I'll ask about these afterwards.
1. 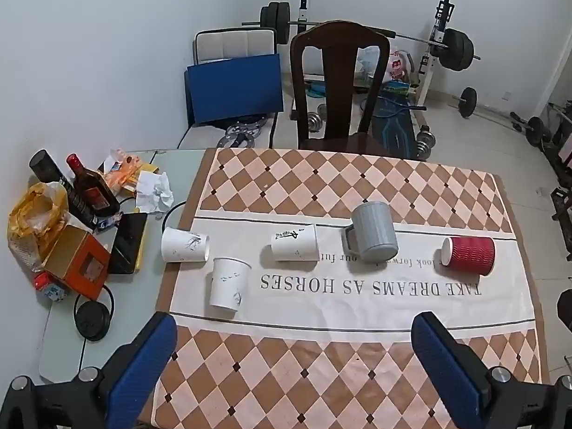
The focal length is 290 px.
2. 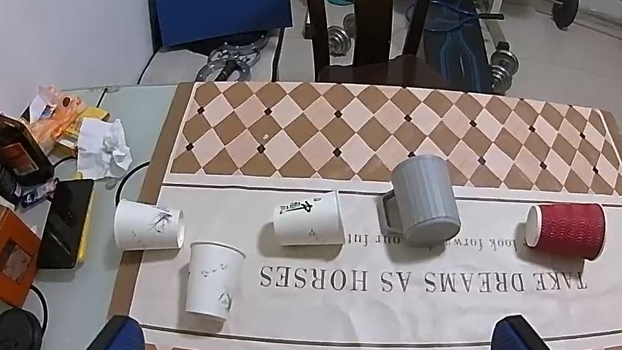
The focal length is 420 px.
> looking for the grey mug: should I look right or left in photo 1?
right
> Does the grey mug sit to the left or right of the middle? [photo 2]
right
